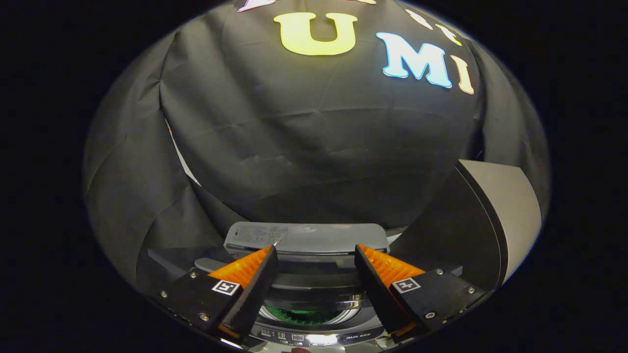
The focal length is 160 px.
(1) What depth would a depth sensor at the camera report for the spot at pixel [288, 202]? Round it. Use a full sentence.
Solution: The camera's distance to the spot at pixel [288, 202] comes out to 81 cm.
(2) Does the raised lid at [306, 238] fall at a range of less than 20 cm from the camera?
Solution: No.
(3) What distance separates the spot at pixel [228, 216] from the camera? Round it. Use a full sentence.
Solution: The range from the camera to the spot at pixel [228, 216] is 72 cm.
